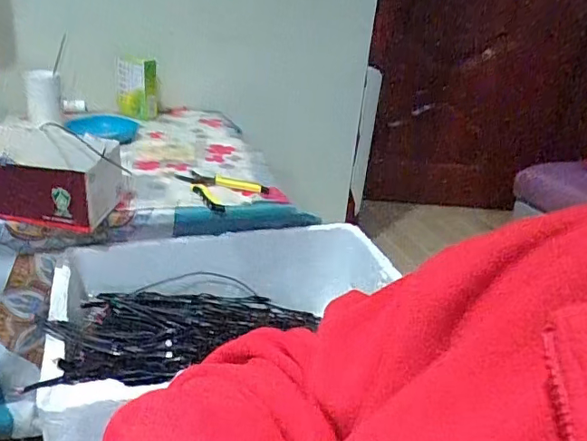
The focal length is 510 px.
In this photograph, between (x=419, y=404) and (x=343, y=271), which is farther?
(x=343, y=271)

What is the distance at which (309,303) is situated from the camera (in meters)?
0.941

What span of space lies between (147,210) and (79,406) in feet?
1.058

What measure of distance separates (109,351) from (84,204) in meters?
0.211

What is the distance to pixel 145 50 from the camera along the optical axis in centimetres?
99.2

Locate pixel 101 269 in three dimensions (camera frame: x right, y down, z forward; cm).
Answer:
(-30.9, 7.8, 81.1)

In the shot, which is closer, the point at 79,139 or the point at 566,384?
the point at 566,384

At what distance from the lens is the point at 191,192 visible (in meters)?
0.838

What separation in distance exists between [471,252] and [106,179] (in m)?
0.609

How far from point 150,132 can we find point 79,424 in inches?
26.91

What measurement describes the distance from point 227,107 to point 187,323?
0.551 m

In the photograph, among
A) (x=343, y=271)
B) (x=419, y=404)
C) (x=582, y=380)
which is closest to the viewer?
(x=582, y=380)

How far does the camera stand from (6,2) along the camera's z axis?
1080mm

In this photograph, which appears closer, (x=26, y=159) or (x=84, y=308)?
(x=84, y=308)

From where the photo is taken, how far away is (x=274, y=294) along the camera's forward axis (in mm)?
922

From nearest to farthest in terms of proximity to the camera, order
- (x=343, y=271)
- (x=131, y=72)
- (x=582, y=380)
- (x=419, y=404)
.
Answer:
(x=582, y=380) → (x=419, y=404) → (x=343, y=271) → (x=131, y=72)

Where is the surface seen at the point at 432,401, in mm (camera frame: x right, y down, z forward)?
(62, 81, 236)

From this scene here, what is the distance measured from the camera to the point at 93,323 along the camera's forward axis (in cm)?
67.7

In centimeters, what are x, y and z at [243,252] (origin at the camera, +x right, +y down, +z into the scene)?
(-8.7, 5.5, 88.3)

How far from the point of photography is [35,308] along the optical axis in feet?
2.709

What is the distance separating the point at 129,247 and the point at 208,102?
1.437 ft

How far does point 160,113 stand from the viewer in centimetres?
121.5

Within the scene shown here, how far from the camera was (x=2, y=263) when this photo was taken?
752 millimetres
